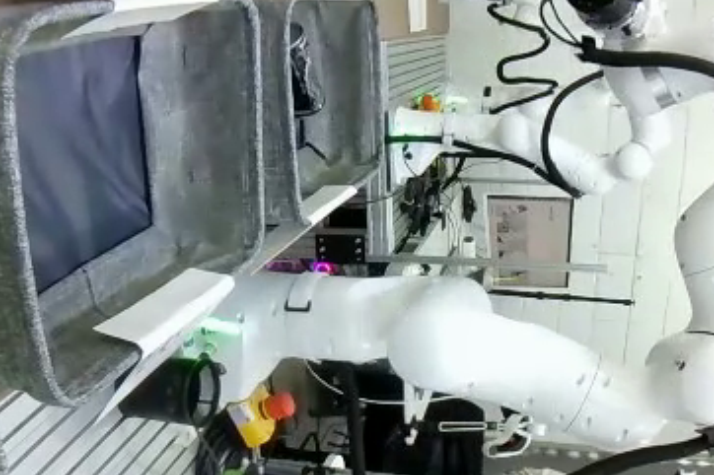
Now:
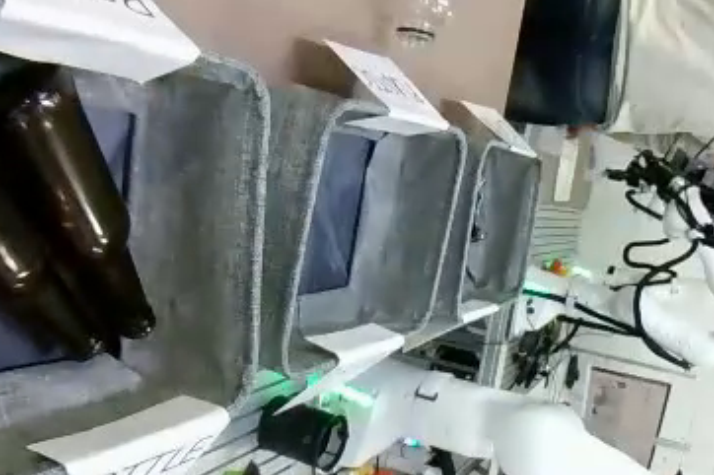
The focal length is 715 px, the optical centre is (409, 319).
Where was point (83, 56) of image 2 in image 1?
out of view
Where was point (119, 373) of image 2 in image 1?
out of view
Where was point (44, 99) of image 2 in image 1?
out of view
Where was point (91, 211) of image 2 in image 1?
out of view
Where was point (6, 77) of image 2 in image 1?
out of view
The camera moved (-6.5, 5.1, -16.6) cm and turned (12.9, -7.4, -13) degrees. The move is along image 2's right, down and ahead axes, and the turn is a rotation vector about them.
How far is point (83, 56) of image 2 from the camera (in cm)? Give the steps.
Same point in image 1: out of view, so can't triangulate
Estimated depth ≈ 32.2 cm
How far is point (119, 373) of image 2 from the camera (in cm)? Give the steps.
Same point in image 1: out of view, so can't triangulate
Estimated depth ≈ 45.9 cm
